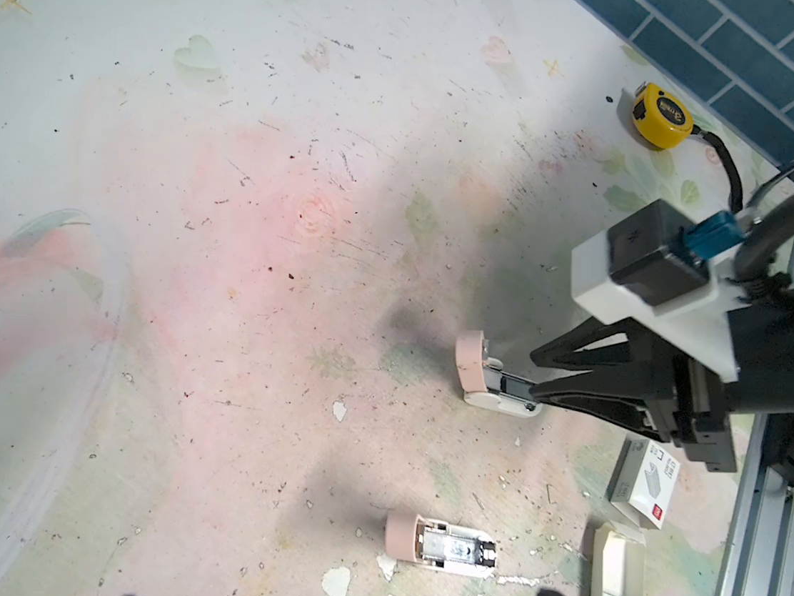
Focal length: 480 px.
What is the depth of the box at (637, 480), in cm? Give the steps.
Real span ~ 4.0 cm
Edge pixels: (618, 475), (673, 490)
Span in the image = sqrt((673 - 618)**2 + (490 - 475)**2) = 57 px
Distance from the camera = focal length * real span / span in the image = 480 * 4.0 / 57 = 33.7 cm
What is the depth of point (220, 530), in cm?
28.6
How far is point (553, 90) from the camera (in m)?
0.49
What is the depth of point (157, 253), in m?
0.33
